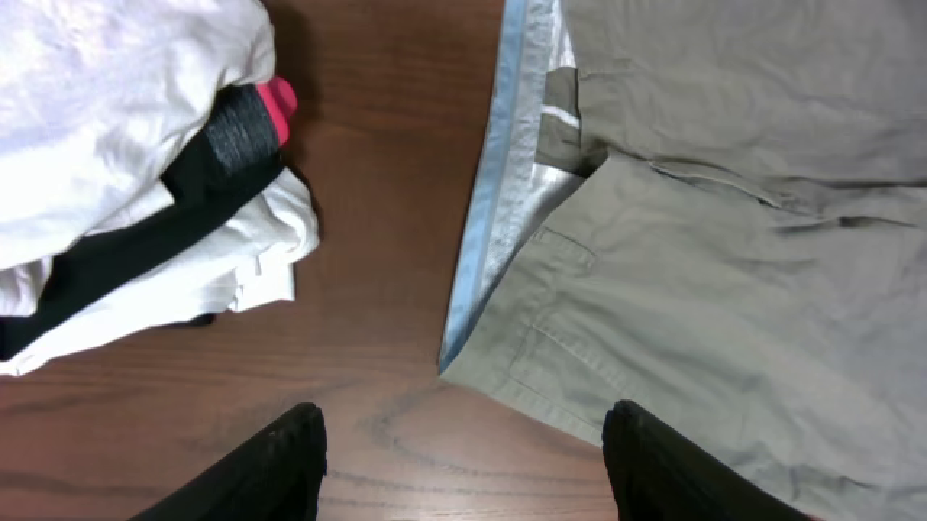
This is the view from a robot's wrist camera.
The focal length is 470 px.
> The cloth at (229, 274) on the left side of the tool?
Yes
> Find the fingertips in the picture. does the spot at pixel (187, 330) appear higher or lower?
Higher
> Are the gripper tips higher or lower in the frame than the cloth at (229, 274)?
Lower
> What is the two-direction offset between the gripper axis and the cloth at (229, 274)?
Left by 0.153 m, down by 0.068 m
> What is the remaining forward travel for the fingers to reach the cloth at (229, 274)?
0.195 m
